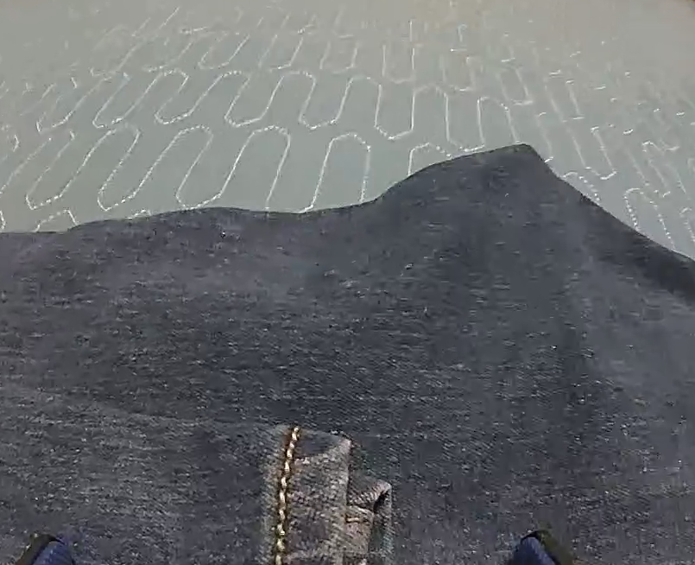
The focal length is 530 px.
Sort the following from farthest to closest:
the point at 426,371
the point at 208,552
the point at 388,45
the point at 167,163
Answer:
the point at 388,45
the point at 167,163
the point at 426,371
the point at 208,552

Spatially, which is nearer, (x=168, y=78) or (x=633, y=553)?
(x=633, y=553)

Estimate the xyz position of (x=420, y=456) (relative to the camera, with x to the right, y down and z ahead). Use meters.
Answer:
(0.018, 0.041, 0.124)

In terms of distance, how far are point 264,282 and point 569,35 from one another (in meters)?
0.416

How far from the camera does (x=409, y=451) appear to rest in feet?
0.408

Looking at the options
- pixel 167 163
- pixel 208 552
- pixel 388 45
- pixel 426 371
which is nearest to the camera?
pixel 208 552

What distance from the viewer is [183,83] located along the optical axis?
0.301 metres

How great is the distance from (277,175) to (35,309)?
0.120 metres

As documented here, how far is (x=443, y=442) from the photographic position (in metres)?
0.127

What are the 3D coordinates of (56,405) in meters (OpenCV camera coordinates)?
(-0.077, 0.030, 0.125)

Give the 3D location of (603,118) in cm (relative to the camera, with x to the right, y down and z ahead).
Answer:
(16.2, -11.0, 30.4)

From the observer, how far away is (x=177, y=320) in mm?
147

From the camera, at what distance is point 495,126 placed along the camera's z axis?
27.8cm

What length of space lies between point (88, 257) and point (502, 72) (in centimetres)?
28.7

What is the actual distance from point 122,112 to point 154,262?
0.159 meters

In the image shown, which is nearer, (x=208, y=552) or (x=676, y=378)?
(x=208, y=552)

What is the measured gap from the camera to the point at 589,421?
0.130 metres

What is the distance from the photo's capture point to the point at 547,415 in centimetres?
13.2

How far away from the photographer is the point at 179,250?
171 millimetres

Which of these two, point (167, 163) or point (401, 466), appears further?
point (167, 163)

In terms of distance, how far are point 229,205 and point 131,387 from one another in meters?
0.106

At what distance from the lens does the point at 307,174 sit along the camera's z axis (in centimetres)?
23.5

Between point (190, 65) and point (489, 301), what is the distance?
25.9 centimetres
